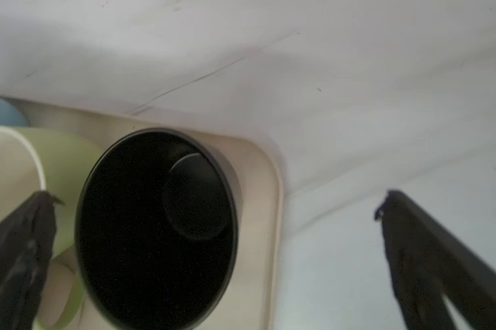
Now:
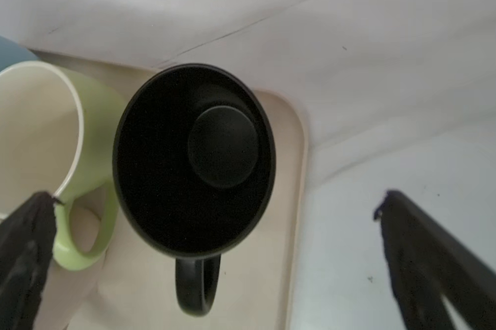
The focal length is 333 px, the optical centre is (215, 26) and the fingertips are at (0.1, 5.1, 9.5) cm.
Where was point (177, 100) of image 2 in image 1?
[146, 156]
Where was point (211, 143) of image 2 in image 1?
[187, 191]
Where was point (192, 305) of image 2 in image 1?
out of view
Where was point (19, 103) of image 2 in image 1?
out of view
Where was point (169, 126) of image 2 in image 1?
[140, 181]
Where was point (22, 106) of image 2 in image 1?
out of view
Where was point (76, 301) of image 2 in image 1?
out of view
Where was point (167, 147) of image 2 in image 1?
[138, 203]
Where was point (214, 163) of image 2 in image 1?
[191, 213]
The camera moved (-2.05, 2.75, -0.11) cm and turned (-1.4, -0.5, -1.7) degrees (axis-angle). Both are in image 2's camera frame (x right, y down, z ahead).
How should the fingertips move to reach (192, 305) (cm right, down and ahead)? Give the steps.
Match in image 1: out of view, so can't triangulate
Depth ≈ 17.1 cm
Right of the camera ≈ -1.2 cm
Down from the camera ≈ 13.5 cm
Offset = (right, down, depth) − fingertips = (-1.2, 13.5, 17.1) − (0.1, 5.1, 9.5) = (-1.3, 8.4, 7.6) cm
Would closing now pinch that exact spot? no
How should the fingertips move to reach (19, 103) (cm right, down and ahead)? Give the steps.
Match in image 1: out of view, so can't triangulate
Depth ≈ 22.8 cm
Right of the camera ≈ -13.5 cm
Down from the camera ≈ 5.0 cm
Offset = (right, down, depth) − fingertips = (-13.5, 5.0, 22.8) − (0.1, 5.1, 9.5) = (-13.6, -0.1, 13.3) cm
Would closing now pinch that exact spot? no
